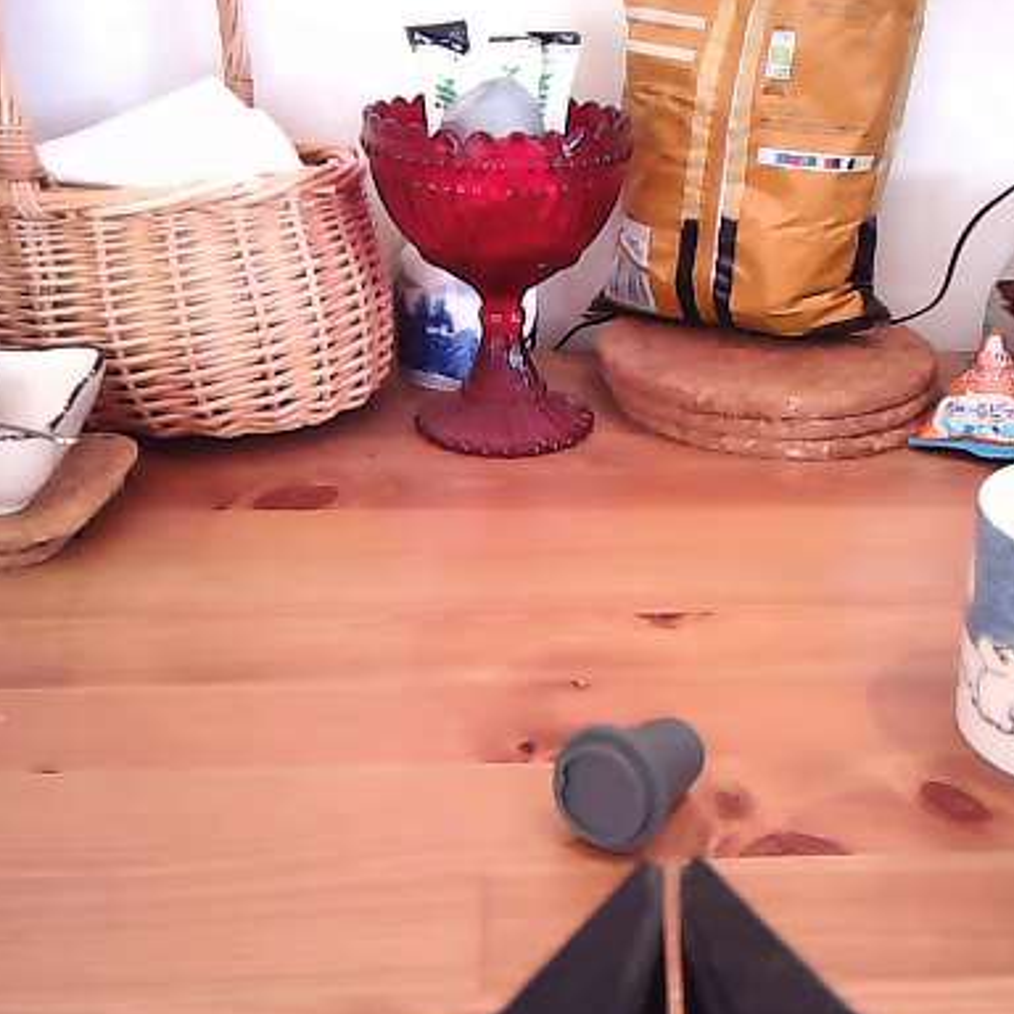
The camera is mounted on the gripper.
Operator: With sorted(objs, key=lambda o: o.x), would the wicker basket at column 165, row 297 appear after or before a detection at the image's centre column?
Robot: before
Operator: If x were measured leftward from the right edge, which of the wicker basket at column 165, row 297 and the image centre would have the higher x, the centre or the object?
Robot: the object
